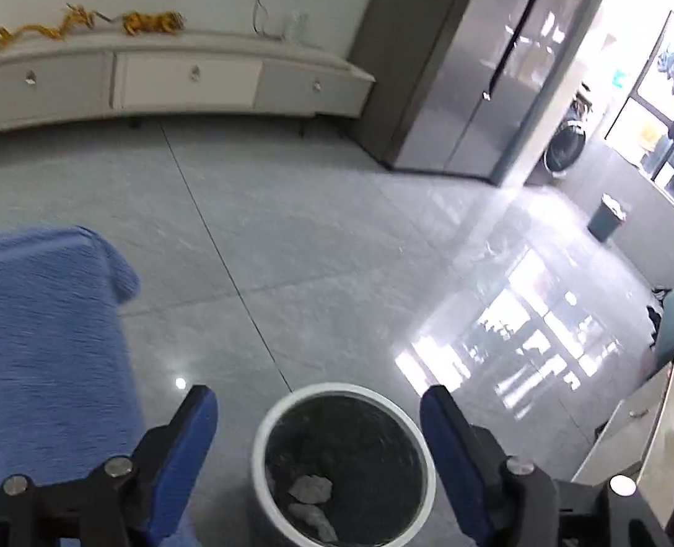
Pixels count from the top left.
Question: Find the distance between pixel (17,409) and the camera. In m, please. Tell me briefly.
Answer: 0.17 meters or so.

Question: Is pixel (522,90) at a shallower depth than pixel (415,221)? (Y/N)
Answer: N

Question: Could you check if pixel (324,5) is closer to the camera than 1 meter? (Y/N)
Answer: N

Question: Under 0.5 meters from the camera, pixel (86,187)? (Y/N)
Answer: N

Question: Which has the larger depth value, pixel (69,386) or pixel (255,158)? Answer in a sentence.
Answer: Pixel (255,158) is farther.

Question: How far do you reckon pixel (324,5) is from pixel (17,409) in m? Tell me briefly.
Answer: Roughly 1.96 meters in a straight line.

